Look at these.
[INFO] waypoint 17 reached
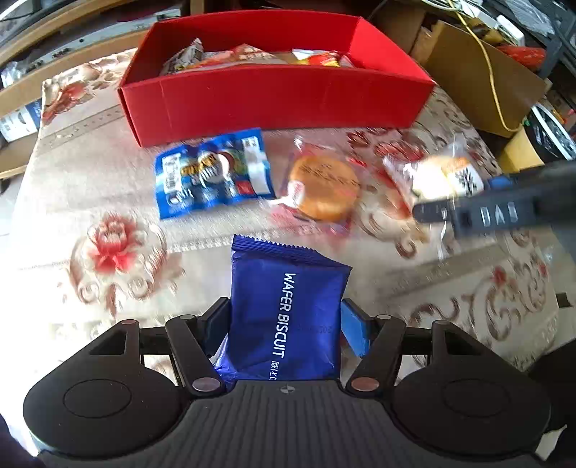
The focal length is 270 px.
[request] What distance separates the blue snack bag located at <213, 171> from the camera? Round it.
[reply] 0.19 m
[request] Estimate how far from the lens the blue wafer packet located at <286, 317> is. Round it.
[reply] 0.14 m
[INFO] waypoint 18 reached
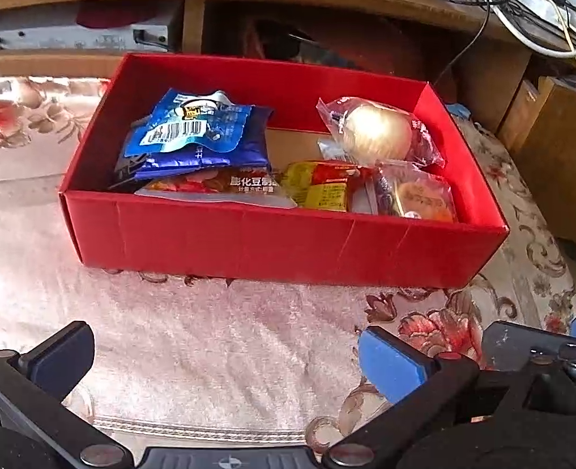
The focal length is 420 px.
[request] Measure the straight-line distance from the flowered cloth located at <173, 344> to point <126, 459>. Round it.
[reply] 0.19 m
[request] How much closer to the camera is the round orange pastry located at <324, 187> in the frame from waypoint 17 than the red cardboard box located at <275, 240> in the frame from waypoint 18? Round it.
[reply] 0.06 m
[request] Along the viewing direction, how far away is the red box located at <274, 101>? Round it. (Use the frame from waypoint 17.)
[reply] 0.20 m
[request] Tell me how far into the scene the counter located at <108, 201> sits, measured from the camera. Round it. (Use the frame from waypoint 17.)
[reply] 0.18 m
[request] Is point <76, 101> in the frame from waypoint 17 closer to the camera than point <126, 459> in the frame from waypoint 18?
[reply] no
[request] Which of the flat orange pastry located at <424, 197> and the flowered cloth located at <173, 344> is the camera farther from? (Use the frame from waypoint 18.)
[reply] the flat orange pastry
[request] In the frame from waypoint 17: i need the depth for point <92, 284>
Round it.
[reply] 0.15 m
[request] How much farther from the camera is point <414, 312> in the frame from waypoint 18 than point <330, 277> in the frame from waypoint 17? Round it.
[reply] 0.14 m
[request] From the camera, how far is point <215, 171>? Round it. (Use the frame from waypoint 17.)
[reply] 0.19 m
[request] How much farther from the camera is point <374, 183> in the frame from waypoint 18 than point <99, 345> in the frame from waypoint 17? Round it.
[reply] 0.24 m
